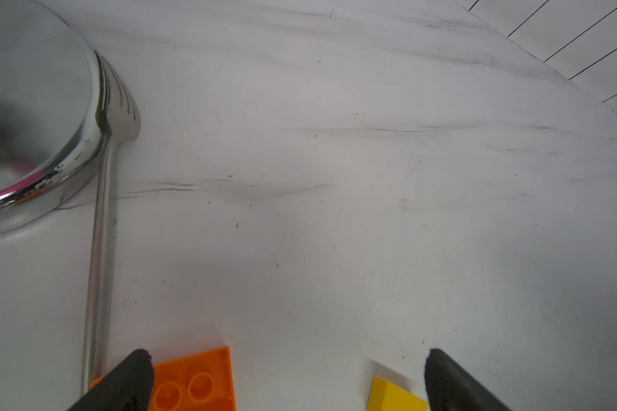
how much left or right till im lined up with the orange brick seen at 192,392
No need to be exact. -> 0.05 metres left, more or less.
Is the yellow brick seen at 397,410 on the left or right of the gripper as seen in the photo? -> My answer: right.
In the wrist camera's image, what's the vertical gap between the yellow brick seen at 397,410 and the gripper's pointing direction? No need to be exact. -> A correction of 0.09 metres down.
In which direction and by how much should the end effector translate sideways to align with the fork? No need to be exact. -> Maybe 0.10 metres left.
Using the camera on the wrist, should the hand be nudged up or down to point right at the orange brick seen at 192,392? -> Shift down.
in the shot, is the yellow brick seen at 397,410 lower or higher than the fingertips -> In the shot, the yellow brick seen at 397,410 appears lower than the fingertips.
